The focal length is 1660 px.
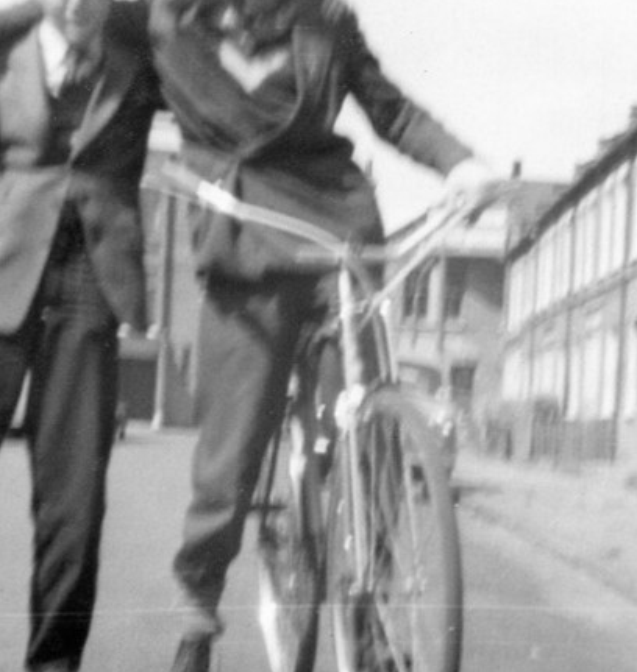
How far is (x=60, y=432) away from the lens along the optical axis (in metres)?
2.88

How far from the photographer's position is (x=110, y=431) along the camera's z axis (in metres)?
2.87

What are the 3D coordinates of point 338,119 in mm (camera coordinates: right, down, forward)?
(34, -380, 2930)

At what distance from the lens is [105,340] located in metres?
2.89

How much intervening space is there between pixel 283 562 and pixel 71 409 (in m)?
0.48

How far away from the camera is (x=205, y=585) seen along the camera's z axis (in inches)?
114

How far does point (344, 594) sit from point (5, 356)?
0.74 meters

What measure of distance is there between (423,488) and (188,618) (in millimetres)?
476

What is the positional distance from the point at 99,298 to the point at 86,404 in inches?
7.3

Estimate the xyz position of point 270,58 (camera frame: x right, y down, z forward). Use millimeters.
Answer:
(-82, -479, 2895)

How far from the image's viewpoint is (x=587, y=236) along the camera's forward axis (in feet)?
10.3

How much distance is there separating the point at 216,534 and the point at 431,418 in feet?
1.42

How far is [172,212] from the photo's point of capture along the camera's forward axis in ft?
9.39

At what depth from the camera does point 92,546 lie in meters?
2.82

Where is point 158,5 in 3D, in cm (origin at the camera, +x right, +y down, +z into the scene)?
(-27, -56, 285)

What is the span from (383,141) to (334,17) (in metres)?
0.23

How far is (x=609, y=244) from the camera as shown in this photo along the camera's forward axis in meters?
3.25

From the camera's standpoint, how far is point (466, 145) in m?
3.02
